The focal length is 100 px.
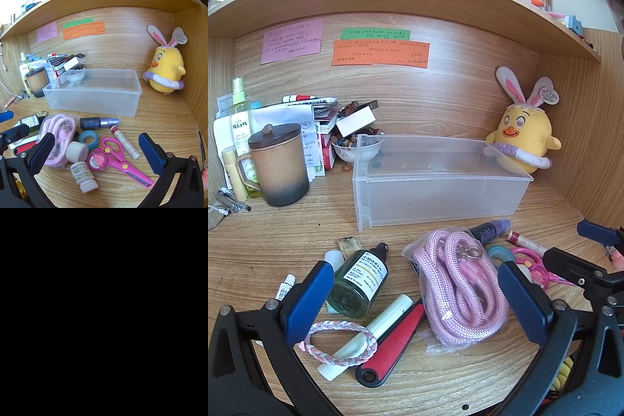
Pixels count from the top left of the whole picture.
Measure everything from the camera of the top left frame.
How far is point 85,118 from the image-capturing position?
0.699 ft

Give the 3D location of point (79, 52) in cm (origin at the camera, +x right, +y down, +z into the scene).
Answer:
(-11.2, -25.2, 42.1)

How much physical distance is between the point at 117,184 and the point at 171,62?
343 mm

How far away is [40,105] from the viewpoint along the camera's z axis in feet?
1.026

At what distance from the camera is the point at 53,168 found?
0.459 feet

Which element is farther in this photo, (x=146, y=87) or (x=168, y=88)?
(x=146, y=87)

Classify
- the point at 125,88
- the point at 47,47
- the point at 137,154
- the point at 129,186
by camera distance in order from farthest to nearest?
1. the point at 47,47
2. the point at 125,88
3. the point at 137,154
4. the point at 129,186

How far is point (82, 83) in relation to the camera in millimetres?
391

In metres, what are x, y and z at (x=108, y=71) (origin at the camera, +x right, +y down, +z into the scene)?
(0.019, -0.116, 0.339)

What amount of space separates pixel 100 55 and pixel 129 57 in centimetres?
13.3

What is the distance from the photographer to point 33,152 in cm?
6.1

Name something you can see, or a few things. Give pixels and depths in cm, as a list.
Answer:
- desk (162, 121): 22.4 cm

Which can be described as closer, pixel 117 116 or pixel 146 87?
pixel 117 116

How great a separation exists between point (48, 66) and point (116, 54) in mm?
303

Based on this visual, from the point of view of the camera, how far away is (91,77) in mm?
367

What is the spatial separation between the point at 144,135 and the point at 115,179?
97 mm

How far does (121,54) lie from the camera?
1.310ft

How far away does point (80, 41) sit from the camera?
1.272 ft
